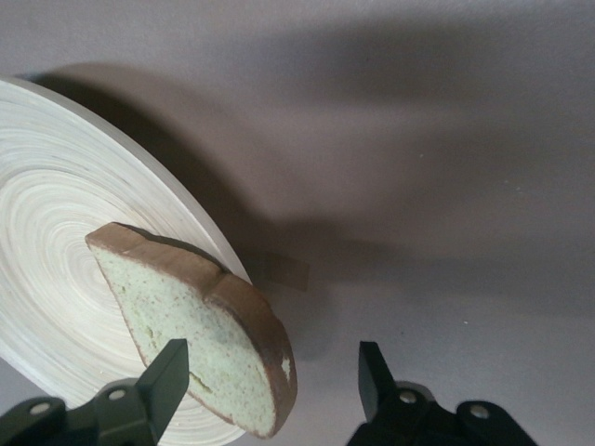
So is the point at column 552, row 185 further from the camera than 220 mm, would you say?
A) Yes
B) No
B
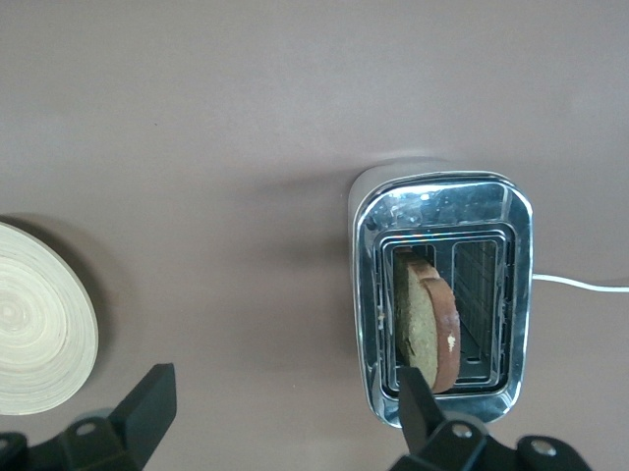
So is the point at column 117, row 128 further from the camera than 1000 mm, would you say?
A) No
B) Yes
A
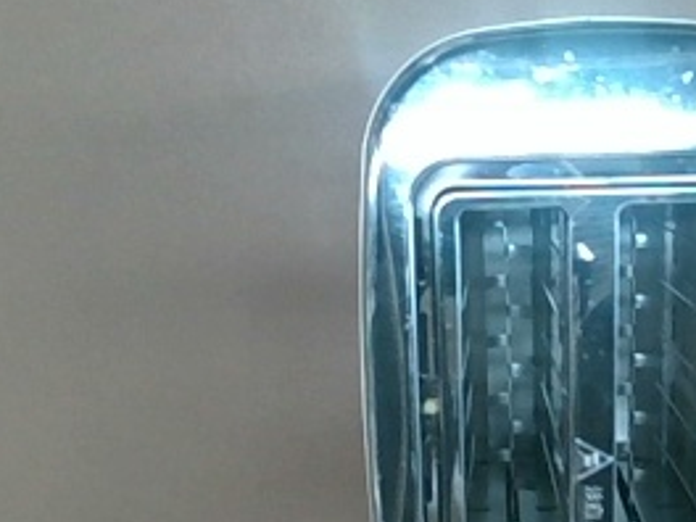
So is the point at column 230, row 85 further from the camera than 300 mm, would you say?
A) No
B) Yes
B
